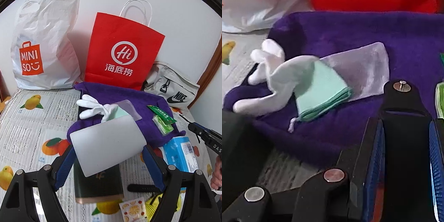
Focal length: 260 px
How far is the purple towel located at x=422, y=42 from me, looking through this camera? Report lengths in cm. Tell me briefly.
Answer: Close to 32.0 centimeters.
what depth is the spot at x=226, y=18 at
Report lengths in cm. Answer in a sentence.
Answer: I'd say 44.2 centimeters.
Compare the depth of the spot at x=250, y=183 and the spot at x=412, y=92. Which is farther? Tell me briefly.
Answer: Looks like the spot at x=250, y=183.
